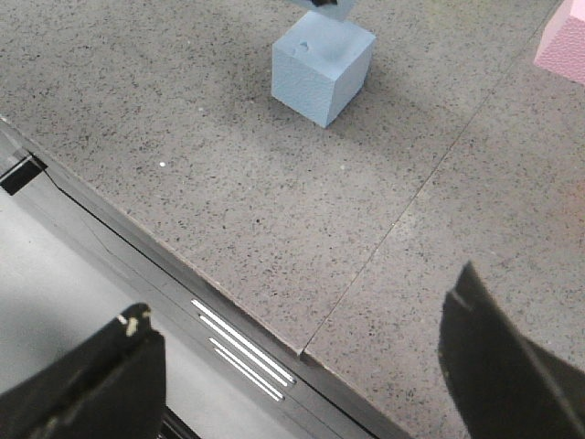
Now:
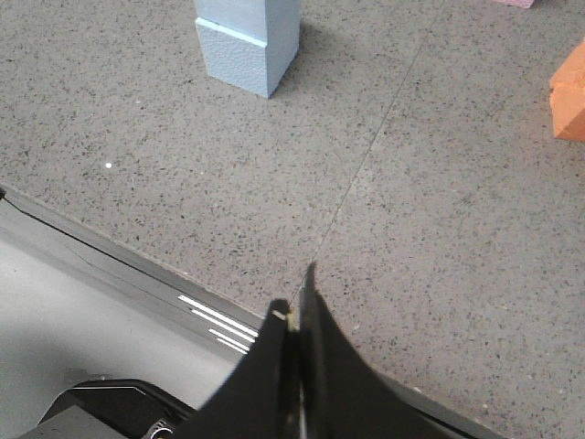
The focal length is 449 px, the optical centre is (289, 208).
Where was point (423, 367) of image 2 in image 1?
[437, 424]
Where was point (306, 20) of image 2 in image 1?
[373, 60]
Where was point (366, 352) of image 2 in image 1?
[382, 398]
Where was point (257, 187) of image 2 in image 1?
[300, 212]
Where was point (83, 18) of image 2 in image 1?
[162, 20]
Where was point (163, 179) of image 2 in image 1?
[211, 187]
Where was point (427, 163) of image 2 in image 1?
[470, 220]
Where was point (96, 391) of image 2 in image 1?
hidden
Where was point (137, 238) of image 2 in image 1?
[177, 239]
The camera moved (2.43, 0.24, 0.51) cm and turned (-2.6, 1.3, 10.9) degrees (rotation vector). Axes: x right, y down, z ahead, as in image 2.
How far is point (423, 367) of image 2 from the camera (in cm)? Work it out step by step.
Match in image 1: (437, 424)
Lens distortion: small
Without the rotation = (437, 424) rotated by (2.6, -1.3, -10.9) degrees = (458, 368)
Parallax in x = 458 − 423 = 35 px
Pixels from centre = 458 − 289 = 169 px
Depth = (focal length × move right − pixels from centre × move ahead) ÷ parallax = (449 × 2.43 − 169 × 0.51) ÷ 35 = (1091.07 − 86.19) ÷ 35 = 1004.88 ÷ 35 = 28.7 cm
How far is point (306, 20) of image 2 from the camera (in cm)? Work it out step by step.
Match in image 1: (373, 60)
Lens distortion: small
Without the rotation = (373, 60) rotated by (2.6, -1.3, -10.9) degrees = (332, 25)
Parallax in x = 332 − 306 = 26 px
Pixels from centre = 332 − 289 = 43 px
Depth = (focal length × move right − pixels from centre × move ahead) ÷ parallax = (449 × 2.43 − 43 × 0.51) ÷ 26 = (1091.07 − 21.93) ÷ 26 = 1069.14 ÷ 26 = 41.1 cm
